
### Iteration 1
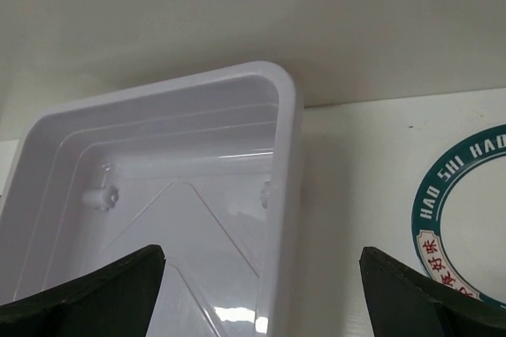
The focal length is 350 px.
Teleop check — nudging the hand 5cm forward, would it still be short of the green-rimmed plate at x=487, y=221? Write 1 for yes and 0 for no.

1


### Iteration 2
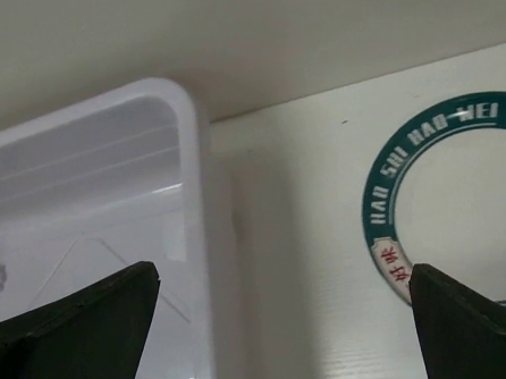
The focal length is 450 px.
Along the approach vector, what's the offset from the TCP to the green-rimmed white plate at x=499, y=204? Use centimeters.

13.6cm

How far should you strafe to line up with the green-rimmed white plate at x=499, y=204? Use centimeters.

15.2cm right


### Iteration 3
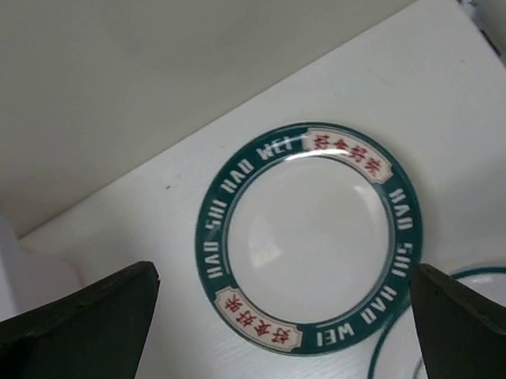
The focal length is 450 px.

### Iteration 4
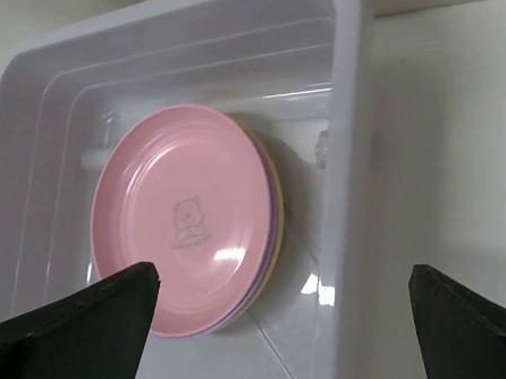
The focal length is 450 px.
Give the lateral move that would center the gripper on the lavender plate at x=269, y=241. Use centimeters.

1.7cm left

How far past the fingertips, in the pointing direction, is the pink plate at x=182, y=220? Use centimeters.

17.1cm

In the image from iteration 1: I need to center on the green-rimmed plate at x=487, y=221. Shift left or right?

right


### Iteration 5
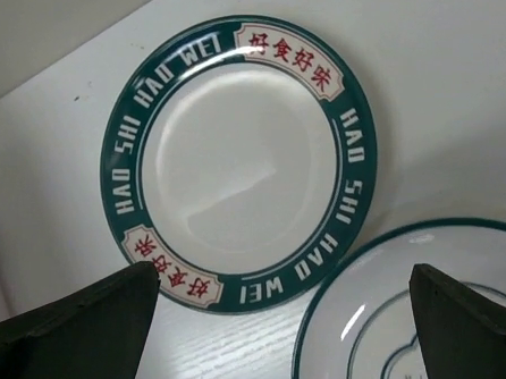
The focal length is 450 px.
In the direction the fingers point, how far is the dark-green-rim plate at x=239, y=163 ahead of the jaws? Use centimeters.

12.2cm

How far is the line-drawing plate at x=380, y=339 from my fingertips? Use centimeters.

12.3cm


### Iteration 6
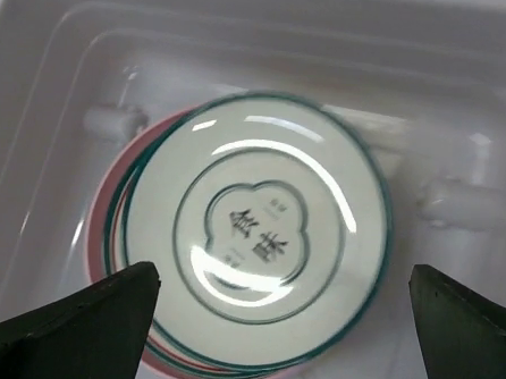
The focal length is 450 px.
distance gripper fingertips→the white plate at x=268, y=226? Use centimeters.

15.9cm

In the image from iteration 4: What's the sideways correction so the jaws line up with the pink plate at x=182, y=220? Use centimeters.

10.0cm left

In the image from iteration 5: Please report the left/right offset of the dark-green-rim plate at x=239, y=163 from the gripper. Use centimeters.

3.2cm left

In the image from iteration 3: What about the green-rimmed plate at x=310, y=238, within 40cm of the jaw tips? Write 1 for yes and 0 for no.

1

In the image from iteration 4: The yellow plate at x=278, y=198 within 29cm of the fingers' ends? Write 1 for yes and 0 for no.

1

